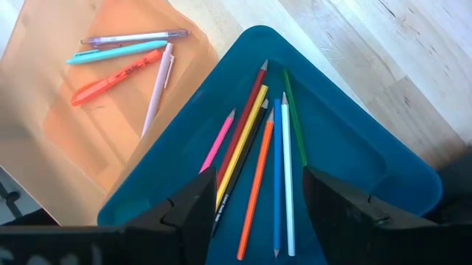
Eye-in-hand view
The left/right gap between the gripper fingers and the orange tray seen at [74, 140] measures twenty-three centimetres left.
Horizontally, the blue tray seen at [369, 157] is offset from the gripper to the right.
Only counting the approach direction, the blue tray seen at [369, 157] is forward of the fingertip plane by eleven centimetres.
